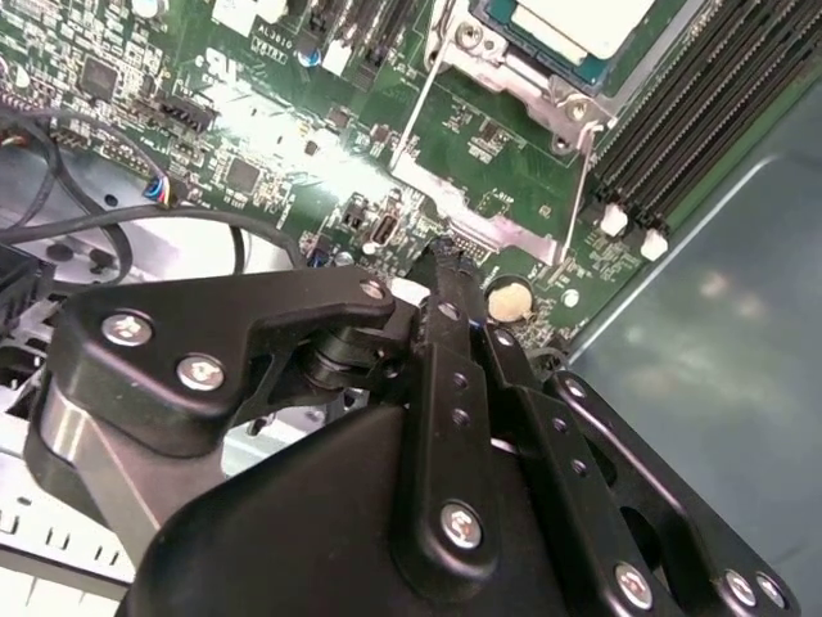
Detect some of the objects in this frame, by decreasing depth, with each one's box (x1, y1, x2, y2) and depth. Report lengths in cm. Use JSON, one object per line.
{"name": "black cable", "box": [525, 347, 568, 374], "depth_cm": 23.6}
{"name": "black cable", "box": [229, 225, 247, 275], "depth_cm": 21.8}
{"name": "black cable", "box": [55, 152, 134, 294], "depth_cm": 20.4}
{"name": "green circuit board", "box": [0, 0, 645, 347], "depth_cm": 19.5}
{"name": "black cable", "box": [0, 108, 59, 228], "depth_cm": 18.9}
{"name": "black cable", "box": [15, 108, 167, 179], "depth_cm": 18.4}
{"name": "black memory slot", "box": [596, 0, 760, 183], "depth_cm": 18.4}
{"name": "black memory slot", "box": [655, 33, 822, 217], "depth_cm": 17.4}
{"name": "black memory slot", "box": [356, 0, 419, 89], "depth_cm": 17.0}
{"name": "black memory slot", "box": [618, 3, 819, 206], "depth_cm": 17.0}
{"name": "black memory slot", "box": [627, 3, 822, 208], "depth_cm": 16.9}

